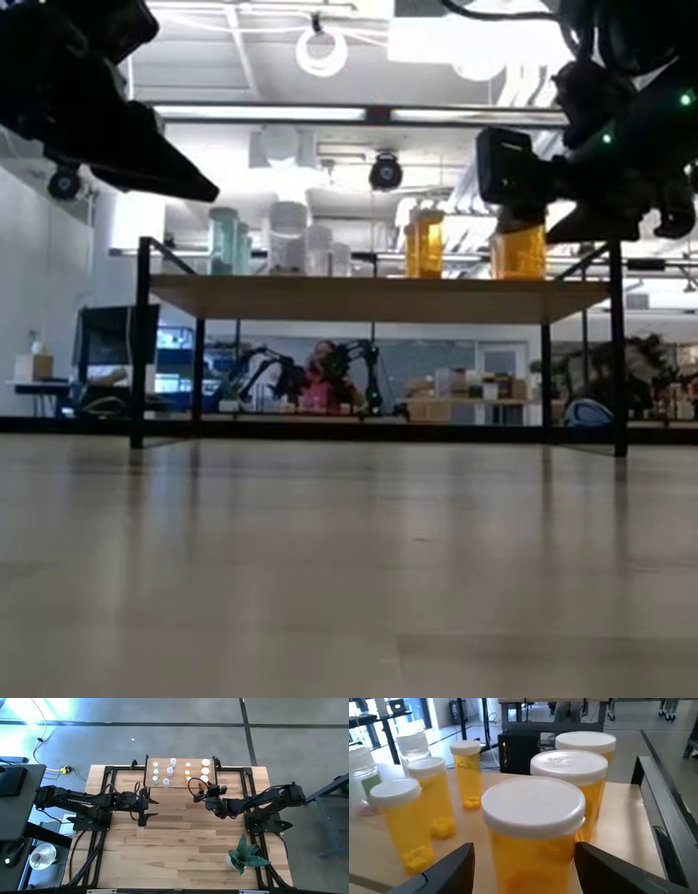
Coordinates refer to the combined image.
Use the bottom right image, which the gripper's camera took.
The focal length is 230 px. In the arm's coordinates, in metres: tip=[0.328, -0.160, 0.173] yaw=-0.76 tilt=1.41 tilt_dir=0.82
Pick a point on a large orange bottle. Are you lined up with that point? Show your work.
Large orange bottle: at (532, 849)
Where the gripper would land, going straight down: (528, 851)
Offset right in the image ≈ 0.001 m
Offset up in the image ≈ -0.013 m
Image right, in the arm's axes = (cos(yaw), sin(yaw)) = (cos(-0.76), sin(-0.76)) = (0.725, -0.689)
Image up, in the arm's axes = (-sin(yaw), cos(yaw)) = (0.689, 0.725)
Move = offset right × image right + offset up × image up = 0.001 × (0.725, -0.689) + (-0.013) × (0.689, 0.725) = (-0.008, -0.010) m
Target = tip + move = (0.328, -0.160) + (-0.008, -0.010) = (0.320, -0.170) m
Length of the move = √((-0.008)² + (-0.010)²) = 0.013 m
Lined up (within 0.02 m)? 0.013 < 0.02, so yes
